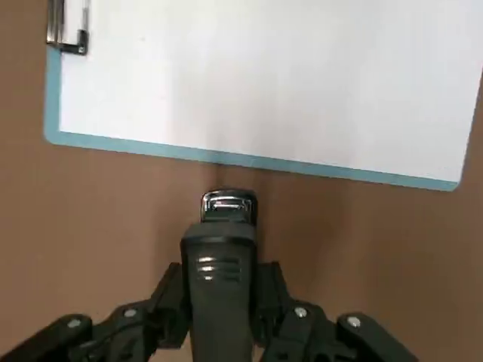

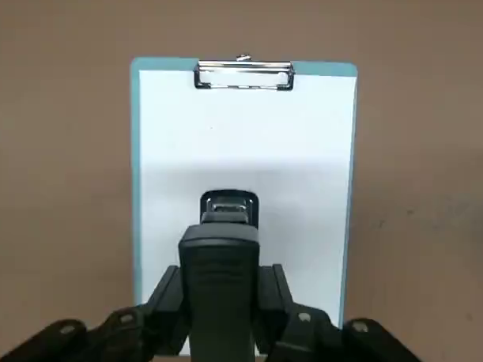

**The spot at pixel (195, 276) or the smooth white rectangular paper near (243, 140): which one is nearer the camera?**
The spot at pixel (195, 276)

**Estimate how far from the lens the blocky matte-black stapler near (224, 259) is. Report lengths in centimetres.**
11.4 centimetres

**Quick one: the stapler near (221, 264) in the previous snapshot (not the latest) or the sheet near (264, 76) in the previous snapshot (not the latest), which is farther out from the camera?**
The sheet

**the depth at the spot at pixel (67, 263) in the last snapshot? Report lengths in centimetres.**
31.7 centimetres

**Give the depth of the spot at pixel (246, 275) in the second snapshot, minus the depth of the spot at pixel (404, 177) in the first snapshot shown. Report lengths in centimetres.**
-10.1 centimetres

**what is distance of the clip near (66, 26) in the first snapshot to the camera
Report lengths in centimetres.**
19.7 centimetres

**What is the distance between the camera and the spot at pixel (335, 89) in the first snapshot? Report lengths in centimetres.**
20.8 centimetres

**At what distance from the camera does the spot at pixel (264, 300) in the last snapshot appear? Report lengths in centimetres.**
11.5 centimetres

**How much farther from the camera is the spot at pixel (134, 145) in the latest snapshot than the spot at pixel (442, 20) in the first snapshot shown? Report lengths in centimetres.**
9.8 centimetres

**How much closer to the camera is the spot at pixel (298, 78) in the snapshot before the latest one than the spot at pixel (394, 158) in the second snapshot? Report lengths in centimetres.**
10.2 centimetres

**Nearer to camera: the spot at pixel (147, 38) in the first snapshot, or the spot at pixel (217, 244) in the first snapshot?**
The spot at pixel (217, 244) in the first snapshot

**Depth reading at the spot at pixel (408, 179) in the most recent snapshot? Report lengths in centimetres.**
31.1 centimetres

